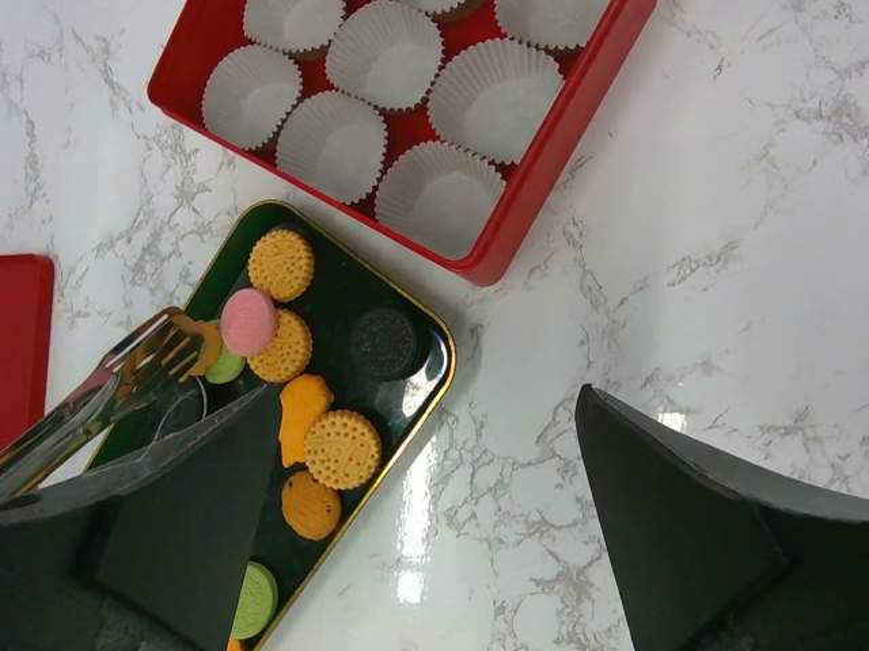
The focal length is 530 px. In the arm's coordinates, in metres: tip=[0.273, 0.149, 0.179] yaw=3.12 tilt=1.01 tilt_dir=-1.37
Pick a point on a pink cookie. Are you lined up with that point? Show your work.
Pink cookie: at (249, 319)
Going straight down, the gripper lands at: (525, 392)
Error right in the image ~ -0.172 m
Error up in the image ~ 0.047 m
Image right, in the arm's axes = (cos(yaw), sin(yaw)) = (cos(3.12), sin(3.12)) = (-1.000, 0.022)
Image up, in the arm's axes = (-sin(yaw), cos(yaw)) = (-0.022, -1.000)
Move = error right * image right + error up * image up = -0.172 * (-1.000, 0.022) + 0.047 * (-0.022, -1.000) = (0.171, -0.051) m
New position = tip + move = (0.273, 0.149) + (0.171, -0.051) = (0.444, 0.098) m
Distance to move = sqrt(0.171**2 + (-0.051)**2) = 0.178 m
Lined up (within 0.02 m)? 0.178 >= 0.02, so no
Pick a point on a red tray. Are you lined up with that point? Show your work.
Red tray: at (207, 33)
Going straight down, the gripper lands at: (525, 392)
Error right in the image ~ -0.193 m
Error up in the image ~ 0.234 m
Image right, in the arm's axes = (cos(yaw), sin(yaw)) = (cos(3.12), sin(3.12)) = (-1.000, 0.022)
Image up, in the arm's axes = (-sin(yaw), cos(yaw)) = (-0.022, -1.000)
Move = error right * image right + error up * image up = -0.193 * (-1.000, 0.022) + 0.234 * (-0.022, -1.000) = (0.188, -0.238) m
New position = tip + move = (0.273, 0.149) + (0.188, -0.238) = (0.461, -0.089) m
Distance to move = sqrt(0.188**2 + (-0.238)**2) = 0.303 m
Lined up (within 0.02 m)? 0.303 >= 0.02, so no
